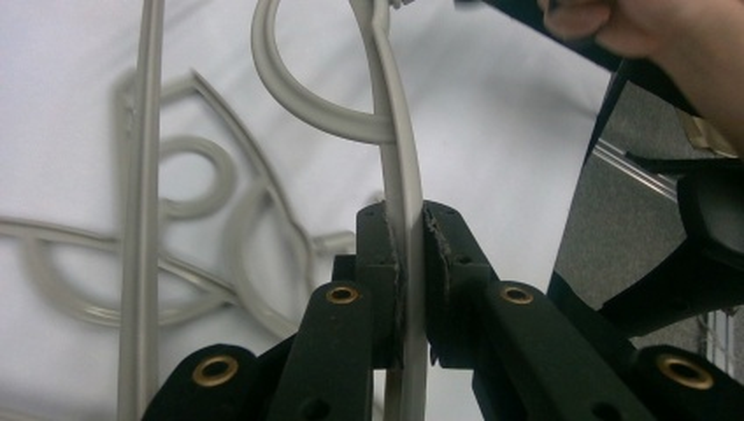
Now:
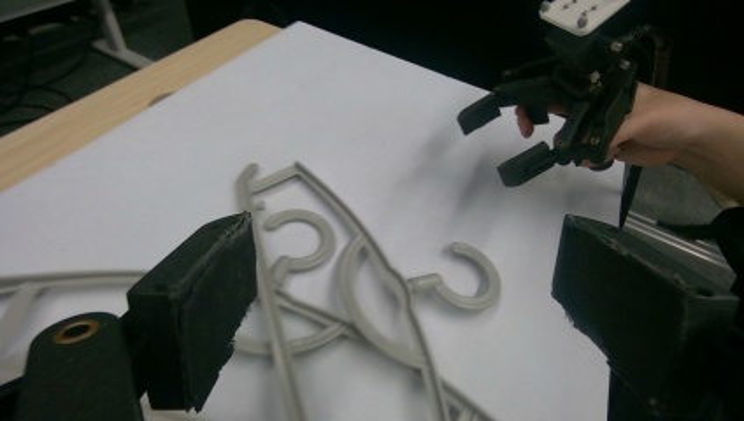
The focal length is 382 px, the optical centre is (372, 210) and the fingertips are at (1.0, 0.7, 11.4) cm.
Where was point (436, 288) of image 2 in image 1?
[346, 250]
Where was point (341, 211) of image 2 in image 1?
[245, 143]
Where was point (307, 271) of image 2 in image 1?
[195, 218]
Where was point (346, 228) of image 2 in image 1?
[249, 166]
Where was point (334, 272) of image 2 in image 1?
[227, 223]
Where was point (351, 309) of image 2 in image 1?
[237, 275]
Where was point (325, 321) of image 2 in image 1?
[206, 286]
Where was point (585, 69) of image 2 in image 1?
out of view
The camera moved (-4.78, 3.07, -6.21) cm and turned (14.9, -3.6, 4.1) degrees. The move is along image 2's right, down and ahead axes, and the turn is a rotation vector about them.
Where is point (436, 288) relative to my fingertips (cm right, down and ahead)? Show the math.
Same point in image 1: (346, 250)
Lens distortion: small
With the camera's turn undone = (346, 250) rotated by (-14.9, 3.6, -4.1) degrees = (376, 356)
Parallax in y = 356 - 288 = 68 px
Pixels from centre = 356 - 210 = 146 px
Depth = (focal length * move down - pixels from centre * move ahead) / parallax = (382 * 3.07 - 146 * (-6.21)) / 68 = (1172.74 - (-906.66)) / 68 = 2079.4 / 68 = 30.6 cm
Right of the camera = (x - centre x) * depth / focal length = (436 - 372) * 30.6 / 382 = 5.1 cm
Down from the camera = (y - centre y) * depth / focal length = (288 - 210) * 30.6 / 382 = 6.2 cm
From the fingertips = (right, down, depth) - fingertips = (5.1, 6.2, 30.6) - (1.0, 0.7, 11.4) = (4.1, 5.5, 19.2) cm
Between the fingers? no
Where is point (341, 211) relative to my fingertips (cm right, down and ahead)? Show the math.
Same point in image 1: (245, 143)
Lens distortion: small
With the camera's turn undone = (245, 143) rotated by (-14.9, 3.6, -4.1) degrees = (271, 252)
Parallax in x = 271 - 341 = -70 px
Pixels from centre = 271 - 372 = -101 px
Depth = (focal length * move right - pixels from centre * move ahead) / parallax = (382 * (-4.78) - (-101) * (-6.21)) / (-70) = (-1825.96 - 627.21) / (-70) = -2453.17 / (-70) = 35.0 cm
Right of the camera = (x - centre x) * depth / focal length = (341 - 372) * 35.0 / 382 = -2.8 cm
Down from the camera = (y - centre y) * depth / focal length = (211 - 210) * 35.0 / 382 = 0.1 cm
From the fingertips = (right, down, depth) - fingertips = (-2.8, 0.1, 35.0) - (1.0, 0.7, 11.4) = (-3.8, -0.6, 23.6) cm
Between the fingers? no
